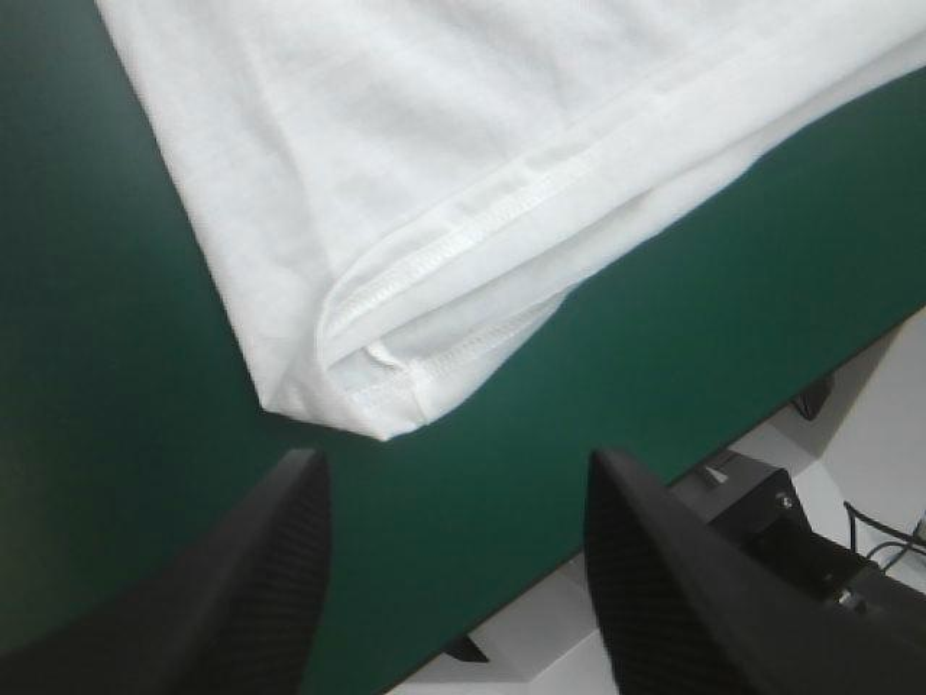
<question>what's the side-to-side gap from the fingers to the white T-shirt at [402, 174]
Give it in inches. Digits only. Positive means right.</question>
<answer>-0.7</answer>
<question>How far ahead, along the approach direction, is the white T-shirt at [402, 174] from the gripper fingers in inches? Digits only.</question>
<answer>4.8</answer>
